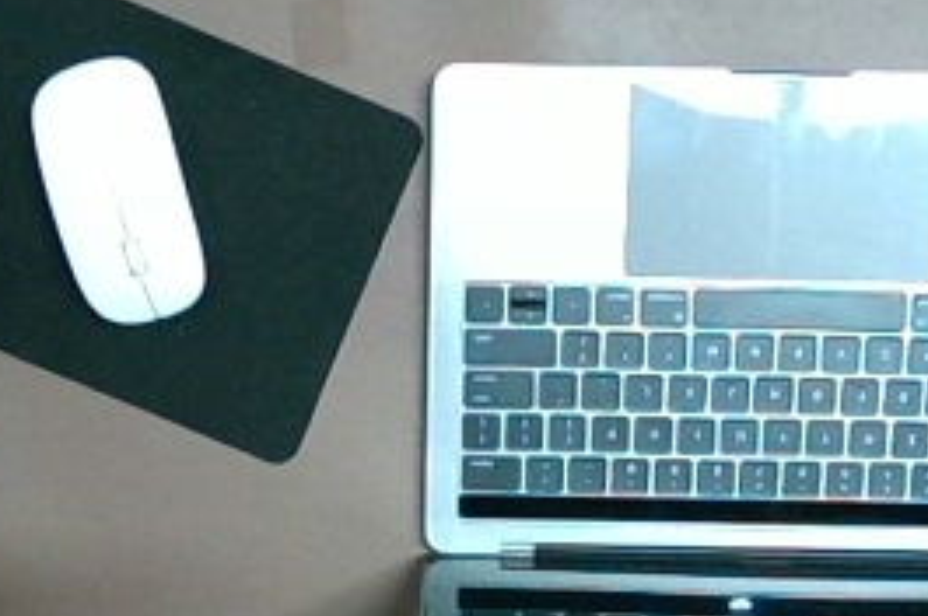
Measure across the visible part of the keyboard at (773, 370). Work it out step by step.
Actual size ~ 10.0 cm
Endpoints: (772, 520), (775, 289)
Apparent size = sqrt((775 - 772)**2 + (520 - 289)**2) = 231 px
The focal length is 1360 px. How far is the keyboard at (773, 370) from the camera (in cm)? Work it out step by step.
Distance from the camera = focal length * actual size / apparent size = 1360 * 10.0 / 231 = 58.9 cm
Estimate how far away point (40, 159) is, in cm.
58.7
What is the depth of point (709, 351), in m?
0.59
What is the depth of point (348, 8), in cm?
57.8
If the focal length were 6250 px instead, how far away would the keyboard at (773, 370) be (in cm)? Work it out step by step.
Distance from the camera = focal length * actual size / apparent size = 6250 * 10.0 / 231 = 270.6 cm
